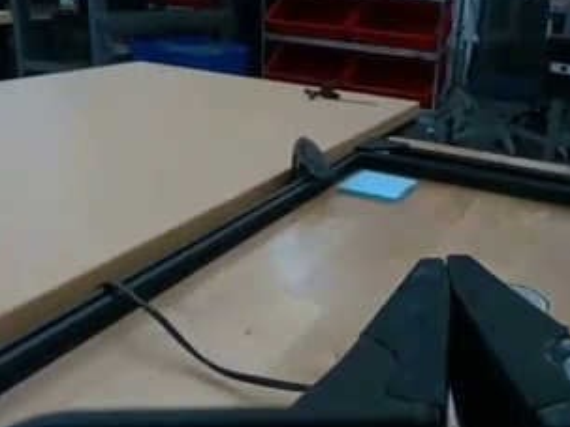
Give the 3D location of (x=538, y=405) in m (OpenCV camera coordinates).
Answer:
(0.025, 0.019, 0.059)

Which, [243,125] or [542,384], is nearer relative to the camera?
[542,384]

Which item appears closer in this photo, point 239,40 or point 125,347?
point 125,347

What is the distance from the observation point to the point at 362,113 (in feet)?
3.44

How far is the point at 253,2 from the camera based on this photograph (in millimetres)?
3855

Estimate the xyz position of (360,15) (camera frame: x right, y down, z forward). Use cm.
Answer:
(43.0, -112.9, 341.3)

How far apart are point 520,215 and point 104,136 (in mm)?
542

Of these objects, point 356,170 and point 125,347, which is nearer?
point 125,347

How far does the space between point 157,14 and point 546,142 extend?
2.37 m

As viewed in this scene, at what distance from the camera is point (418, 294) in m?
0.09

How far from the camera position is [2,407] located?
363mm

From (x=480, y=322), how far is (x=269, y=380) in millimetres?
307

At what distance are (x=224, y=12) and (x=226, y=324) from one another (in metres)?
3.75

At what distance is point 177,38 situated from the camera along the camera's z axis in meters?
3.79

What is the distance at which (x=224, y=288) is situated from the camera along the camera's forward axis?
0.49 metres

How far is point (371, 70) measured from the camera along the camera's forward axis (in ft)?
11.26

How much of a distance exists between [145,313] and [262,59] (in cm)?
345.0

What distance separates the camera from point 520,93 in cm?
312.3

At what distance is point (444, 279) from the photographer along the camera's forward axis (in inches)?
3.68

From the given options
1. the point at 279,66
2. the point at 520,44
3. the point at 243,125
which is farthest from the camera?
the point at 279,66

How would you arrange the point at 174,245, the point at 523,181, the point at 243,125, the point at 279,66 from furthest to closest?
the point at 279,66 > the point at 243,125 > the point at 523,181 > the point at 174,245

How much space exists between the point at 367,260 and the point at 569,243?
0.695 ft

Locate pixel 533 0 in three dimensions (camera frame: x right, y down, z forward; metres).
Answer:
(1.307, -1.128, 3.004)
